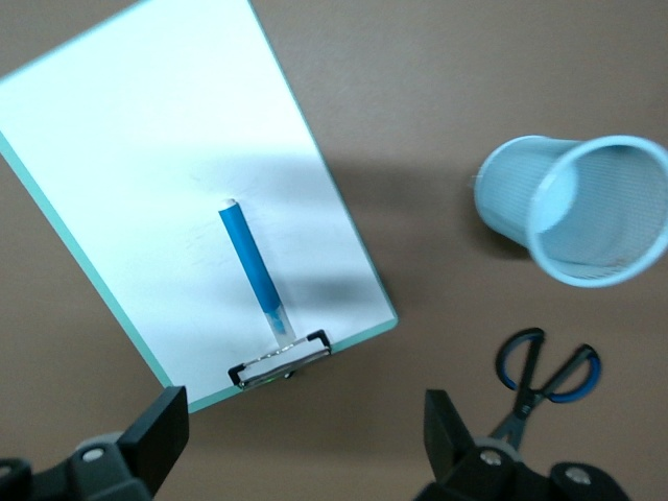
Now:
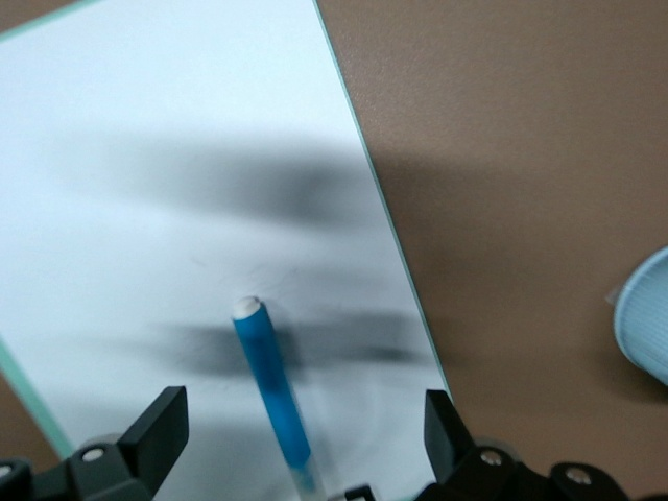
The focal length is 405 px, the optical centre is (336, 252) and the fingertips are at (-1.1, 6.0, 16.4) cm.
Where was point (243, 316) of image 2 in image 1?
[224, 208]
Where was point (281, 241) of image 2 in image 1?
[245, 160]
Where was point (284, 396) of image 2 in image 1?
[255, 260]
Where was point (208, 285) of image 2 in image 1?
[202, 193]
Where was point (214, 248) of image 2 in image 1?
[204, 168]
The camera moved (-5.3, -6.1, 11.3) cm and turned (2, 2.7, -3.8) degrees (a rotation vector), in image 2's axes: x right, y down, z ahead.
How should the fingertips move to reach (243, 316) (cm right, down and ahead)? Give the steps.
Match in image 1: (224, 208)
Lens distortion: small
With the camera's turn undone = (224, 208) rotated by (-2, -2.7, 3.8) degrees = (206, 214)
Shift in y = 214 − 316 = -102 px
Pixels from centre = 214 − 252 = -38 px
Depth = (focal length × move down − pixels from centre × move ahead) ÷ shift = (405 × (-6.1) − (-38) × 11.3) ÷ (-102) = (-2470.5 − (-429.4)) ÷ (-102) = -2041.1 ÷ (-102) = 20.0 cm
Right of the camera = (x − centre x) × depth ÷ focal length = (243 − 336) × 20.0 ÷ 405 = -4.6 cm
Down from the camera = (y − centre y) × depth ÷ focal length = (316 − 252) × 20.0 ÷ 405 = 3.2 cm
Offset = (right, down, depth) − fingertips = (-4.6, 3.2, 20.0) − (-1.1, 6.0, 16.4) = (-3.5, -2.8, 3.6) cm
Between the fingers? no
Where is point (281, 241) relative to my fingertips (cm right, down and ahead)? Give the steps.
Match in image 1: (245, 160)
Lens distortion: small
With the camera's turn undone = (245, 160) rotated by (-2, -2.7, 3.8) degrees = (231, 167)
Shift in y = 167 − 241 = -74 px
Pixels from centre = 167 − 252 = -85 px
Depth = (focal length × move down − pixels from centre × move ahead) ÷ shift = (405 × (-6.1) − (-85) × 11.3) ÷ (-74) = (-2470.5 − (-960.5)) ÷ (-74) = -1510 ÷ (-74) = 20.4 cm
Right of the camera = (x − centre x) × depth ÷ focal length = (281 − 336) × 20.4 ÷ 405 = -2.8 cm
Down from the camera = (y − centre y) × depth ÷ focal length = (241 − 252) × 20.4 ÷ 405 = -0.6 cm
Offset = (right, down, depth) − fingertips = (-2.8, -0.6, 20.4) − (-1.1, 6.0, 16.4) = (-1.7, -6.6, 4.0) cm
Between the fingers? no
